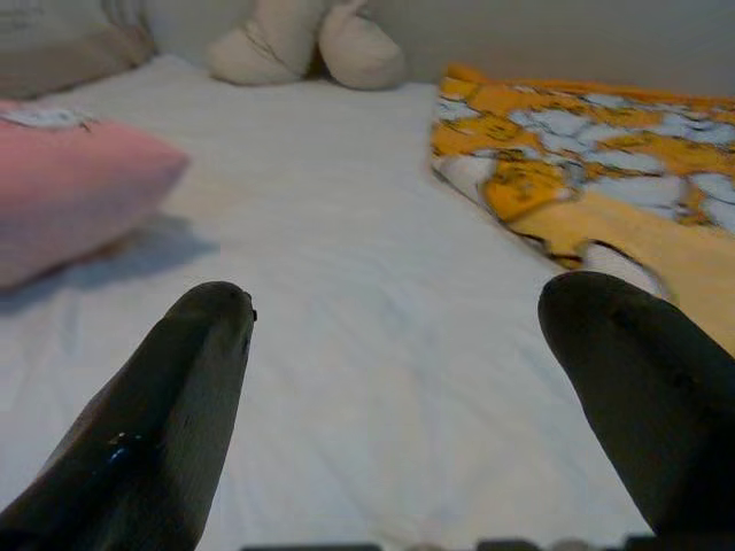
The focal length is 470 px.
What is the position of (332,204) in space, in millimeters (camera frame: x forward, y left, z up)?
(577, 40, 81)

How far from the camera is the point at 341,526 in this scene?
9.94 inches

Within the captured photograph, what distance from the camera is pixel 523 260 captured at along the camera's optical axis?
1.601ft

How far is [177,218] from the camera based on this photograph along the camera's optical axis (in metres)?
0.522

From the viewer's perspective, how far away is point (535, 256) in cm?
49.3

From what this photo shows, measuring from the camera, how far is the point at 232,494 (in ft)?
0.872

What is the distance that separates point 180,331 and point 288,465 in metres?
0.231

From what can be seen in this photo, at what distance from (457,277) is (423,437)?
19.4cm

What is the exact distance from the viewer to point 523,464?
0.929ft

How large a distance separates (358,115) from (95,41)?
64.0cm

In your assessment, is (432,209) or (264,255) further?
(432,209)

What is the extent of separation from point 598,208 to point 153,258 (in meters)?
0.464

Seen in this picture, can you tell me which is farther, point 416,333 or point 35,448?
point 416,333

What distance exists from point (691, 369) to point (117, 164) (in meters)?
0.414

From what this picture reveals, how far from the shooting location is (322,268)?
45.6cm

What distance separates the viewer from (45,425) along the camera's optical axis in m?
0.298

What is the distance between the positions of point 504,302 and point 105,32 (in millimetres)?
1124

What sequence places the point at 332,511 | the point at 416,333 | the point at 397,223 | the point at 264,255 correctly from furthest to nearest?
the point at 397,223
the point at 264,255
the point at 416,333
the point at 332,511

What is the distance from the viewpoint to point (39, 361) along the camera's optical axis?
340mm

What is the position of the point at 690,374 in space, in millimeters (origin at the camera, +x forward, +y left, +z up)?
(64, -45, -14)

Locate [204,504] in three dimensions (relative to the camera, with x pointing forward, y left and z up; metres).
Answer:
(0.075, 0.025, -0.037)

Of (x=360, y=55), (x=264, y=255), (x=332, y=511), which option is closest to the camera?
(x=332, y=511)

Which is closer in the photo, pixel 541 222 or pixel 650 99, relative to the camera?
pixel 541 222
